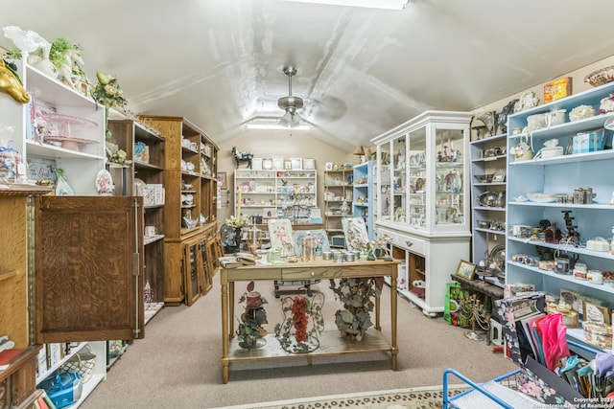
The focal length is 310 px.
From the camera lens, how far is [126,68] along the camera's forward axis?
8.65ft

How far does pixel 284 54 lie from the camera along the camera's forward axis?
11.3 ft

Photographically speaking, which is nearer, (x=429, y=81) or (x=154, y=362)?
(x=154, y=362)

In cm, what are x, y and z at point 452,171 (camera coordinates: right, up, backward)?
(163, 37, -343)

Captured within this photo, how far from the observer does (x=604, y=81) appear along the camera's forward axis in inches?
76.1

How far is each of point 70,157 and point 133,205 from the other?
1102mm

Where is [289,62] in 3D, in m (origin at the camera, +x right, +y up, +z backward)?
(-0.21, 1.70, -3.66)

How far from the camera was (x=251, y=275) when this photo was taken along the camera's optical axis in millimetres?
2189

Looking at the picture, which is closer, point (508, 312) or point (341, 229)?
point (508, 312)

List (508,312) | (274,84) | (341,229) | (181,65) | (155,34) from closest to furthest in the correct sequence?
(508,312)
(155,34)
(181,65)
(274,84)
(341,229)

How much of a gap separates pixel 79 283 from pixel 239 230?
3.94 meters

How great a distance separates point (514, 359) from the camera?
4.28 ft

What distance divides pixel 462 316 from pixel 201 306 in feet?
9.65

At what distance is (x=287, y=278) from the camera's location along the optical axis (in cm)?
224

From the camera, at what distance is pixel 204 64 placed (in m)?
3.23

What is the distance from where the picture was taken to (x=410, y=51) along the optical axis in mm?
2869

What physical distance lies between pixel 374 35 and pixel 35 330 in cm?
315

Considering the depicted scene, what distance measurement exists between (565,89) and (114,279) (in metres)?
3.11

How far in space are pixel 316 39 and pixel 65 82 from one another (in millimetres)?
2197

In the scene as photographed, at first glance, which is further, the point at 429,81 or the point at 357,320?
the point at 429,81

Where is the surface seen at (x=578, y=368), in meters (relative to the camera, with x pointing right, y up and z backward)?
(0.98, -0.59, -1.11)

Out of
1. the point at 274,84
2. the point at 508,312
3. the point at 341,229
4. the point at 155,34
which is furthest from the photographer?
the point at 341,229

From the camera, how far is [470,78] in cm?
291
